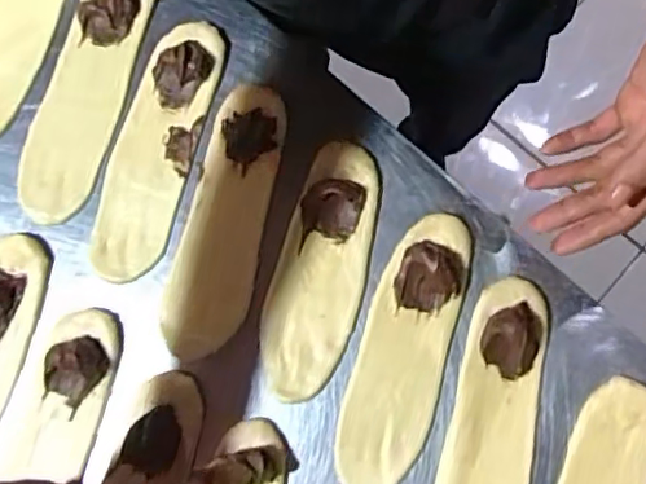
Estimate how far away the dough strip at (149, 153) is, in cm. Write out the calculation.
Endpoints: (195, 21), (113, 283)
True size ≈ 21.1 cm
Size in pixels = √((195 − 113)² + (283 − 21)²) = 275 px
Focal length ≈ 730 px
Depth = focal length × true size ÷ size in pixels = 730 × 21.1 ÷ 275 = 56.0 cm
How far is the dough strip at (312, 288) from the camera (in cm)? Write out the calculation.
Endpoints: (362, 146), (282, 402)
True size ≈ 19.9 cm
Size in pixels = √((362 − 282)² + (402 − 146)²) = 268 px
Depth = focal length × true size ÷ size in pixels = 730 × 19.9 ÷ 268 = 54.2 cm
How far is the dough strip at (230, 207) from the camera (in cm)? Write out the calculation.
Endpoints: (266, 86), (183, 366)
True size ≈ 22.2 cm
Size in pixels = √((266 − 183)² + (366 − 86)²) = 292 px
Depth = focal length × true size ÷ size in pixels = 730 × 22.2 ÷ 292 = 55.5 cm
